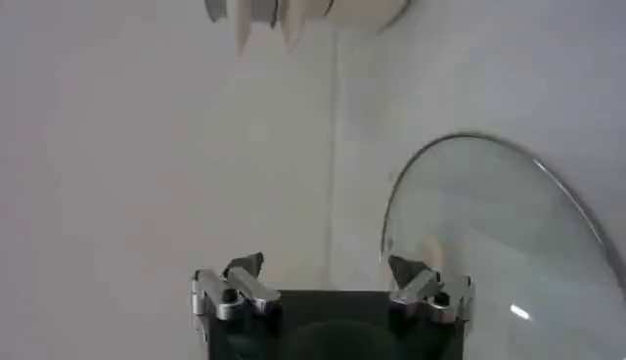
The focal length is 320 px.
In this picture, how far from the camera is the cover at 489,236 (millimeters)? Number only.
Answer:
240
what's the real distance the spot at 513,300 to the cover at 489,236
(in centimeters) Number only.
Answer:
4.6
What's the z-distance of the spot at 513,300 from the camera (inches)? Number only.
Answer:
8.7
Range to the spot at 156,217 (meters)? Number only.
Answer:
0.629
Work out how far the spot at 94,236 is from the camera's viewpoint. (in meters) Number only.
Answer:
0.611
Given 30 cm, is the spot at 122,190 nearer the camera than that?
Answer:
nope
